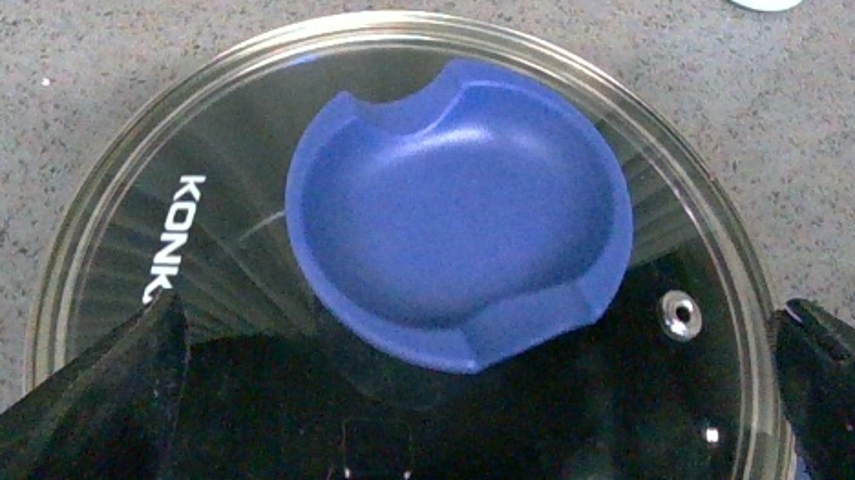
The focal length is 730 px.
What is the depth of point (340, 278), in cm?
11.9
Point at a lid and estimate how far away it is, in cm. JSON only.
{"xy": [616, 459], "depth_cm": 15.0}
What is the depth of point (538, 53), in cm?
22.1
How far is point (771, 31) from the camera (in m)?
0.355
